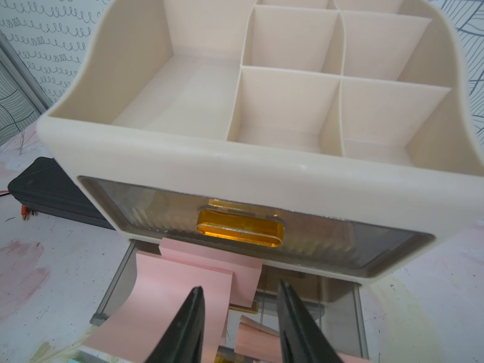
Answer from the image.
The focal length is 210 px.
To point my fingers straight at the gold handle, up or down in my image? Up
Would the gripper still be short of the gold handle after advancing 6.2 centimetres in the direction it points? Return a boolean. False
